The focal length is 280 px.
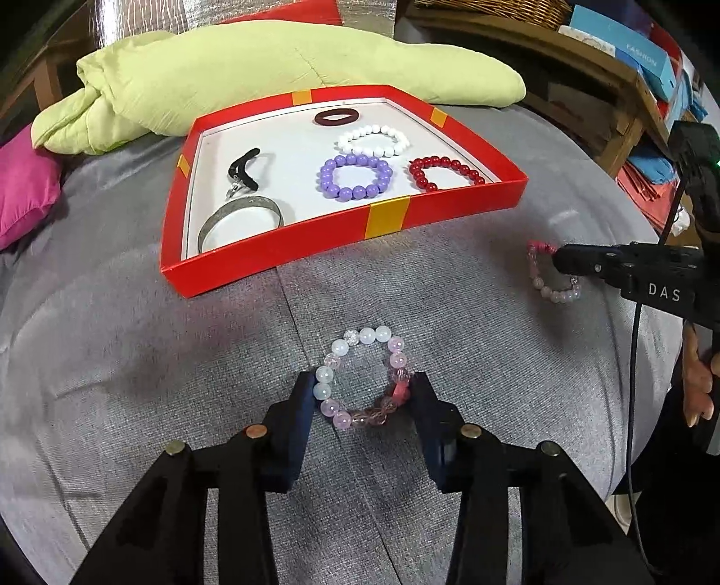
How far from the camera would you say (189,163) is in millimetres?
203

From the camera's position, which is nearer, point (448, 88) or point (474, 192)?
point (474, 192)

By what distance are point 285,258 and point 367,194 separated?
7.6 cm

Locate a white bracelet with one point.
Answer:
(373, 139)

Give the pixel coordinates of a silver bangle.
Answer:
[240,216]

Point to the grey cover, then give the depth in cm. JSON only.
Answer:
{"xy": [134, 360], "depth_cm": 12.1}

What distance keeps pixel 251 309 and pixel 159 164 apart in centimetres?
29.4

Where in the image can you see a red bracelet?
(443,173)

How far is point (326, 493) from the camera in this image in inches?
3.91

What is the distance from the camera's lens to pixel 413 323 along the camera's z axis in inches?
5.51

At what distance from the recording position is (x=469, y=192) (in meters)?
0.162

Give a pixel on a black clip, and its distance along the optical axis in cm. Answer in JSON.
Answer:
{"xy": [236, 166], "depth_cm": 19.4}

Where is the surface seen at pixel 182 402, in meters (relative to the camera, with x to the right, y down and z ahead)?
(-0.089, 0.047, 0.112)

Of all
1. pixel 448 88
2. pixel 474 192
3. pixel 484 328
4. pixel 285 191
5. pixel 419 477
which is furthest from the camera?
pixel 448 88

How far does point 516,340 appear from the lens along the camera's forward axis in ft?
0.445

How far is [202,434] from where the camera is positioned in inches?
4.18

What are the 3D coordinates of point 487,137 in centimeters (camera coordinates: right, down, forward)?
(17.1, -23.0, 28.8)

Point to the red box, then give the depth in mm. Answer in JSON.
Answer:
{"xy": [386, 221], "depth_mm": 161}

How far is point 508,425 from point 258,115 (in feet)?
1.306

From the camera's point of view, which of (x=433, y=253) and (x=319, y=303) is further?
(x=433, y=253)

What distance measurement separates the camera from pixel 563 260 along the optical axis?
0.155 m

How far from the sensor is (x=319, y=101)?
28.9 centimetres
